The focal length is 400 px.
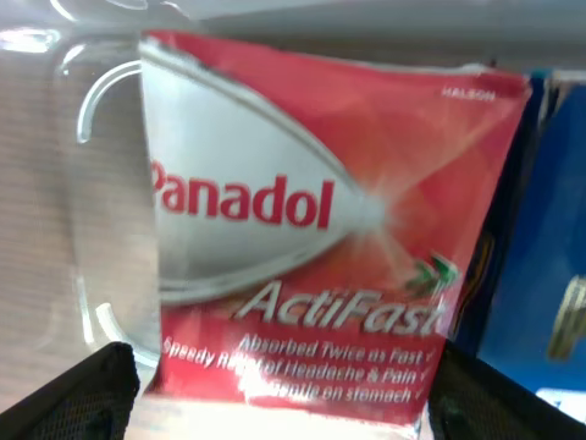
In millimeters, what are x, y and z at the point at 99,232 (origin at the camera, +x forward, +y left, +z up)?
(123, 62, -4)

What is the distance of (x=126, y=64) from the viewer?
107mm

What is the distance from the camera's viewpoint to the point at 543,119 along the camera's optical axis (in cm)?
7.5

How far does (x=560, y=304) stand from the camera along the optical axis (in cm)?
8.7

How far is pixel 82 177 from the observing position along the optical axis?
118 mm

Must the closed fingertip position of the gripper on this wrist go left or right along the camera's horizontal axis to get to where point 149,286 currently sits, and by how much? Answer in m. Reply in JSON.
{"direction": "left", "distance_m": 0.041}

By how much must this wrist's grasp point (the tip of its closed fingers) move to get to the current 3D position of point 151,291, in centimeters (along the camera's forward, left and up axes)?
(3.4, 4.0, 1.0)

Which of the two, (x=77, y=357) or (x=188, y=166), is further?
(x=77, y=357)

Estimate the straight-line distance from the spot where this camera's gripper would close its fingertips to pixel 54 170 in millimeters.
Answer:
86

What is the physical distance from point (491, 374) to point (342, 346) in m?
0.028

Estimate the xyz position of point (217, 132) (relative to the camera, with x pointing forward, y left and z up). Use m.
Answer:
(0.070, 0.013, 0.015)

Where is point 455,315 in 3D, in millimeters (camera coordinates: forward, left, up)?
(96, -38, -23)

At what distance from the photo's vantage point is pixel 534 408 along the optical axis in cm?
6.4

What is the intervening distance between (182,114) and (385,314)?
5.3 centimetres

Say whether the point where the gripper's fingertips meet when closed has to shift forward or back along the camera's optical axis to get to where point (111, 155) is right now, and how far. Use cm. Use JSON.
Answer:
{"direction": "forward", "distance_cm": 2.0}

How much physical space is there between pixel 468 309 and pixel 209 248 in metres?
0.061

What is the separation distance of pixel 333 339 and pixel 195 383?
0.103 ft

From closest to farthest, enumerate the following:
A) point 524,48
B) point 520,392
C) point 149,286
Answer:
point 520,392, point 524,48, point 149,286

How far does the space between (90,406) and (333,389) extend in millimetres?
48

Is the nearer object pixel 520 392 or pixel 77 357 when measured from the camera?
pixel 520 392

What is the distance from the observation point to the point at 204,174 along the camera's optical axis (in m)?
0.072

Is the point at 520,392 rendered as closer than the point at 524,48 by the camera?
Yes

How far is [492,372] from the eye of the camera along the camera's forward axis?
77 millimetres

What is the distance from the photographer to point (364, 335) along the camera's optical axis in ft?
0.259

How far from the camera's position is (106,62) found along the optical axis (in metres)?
0.107

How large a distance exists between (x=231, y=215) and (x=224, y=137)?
1.4 cm

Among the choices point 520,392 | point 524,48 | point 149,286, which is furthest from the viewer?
point 149,286
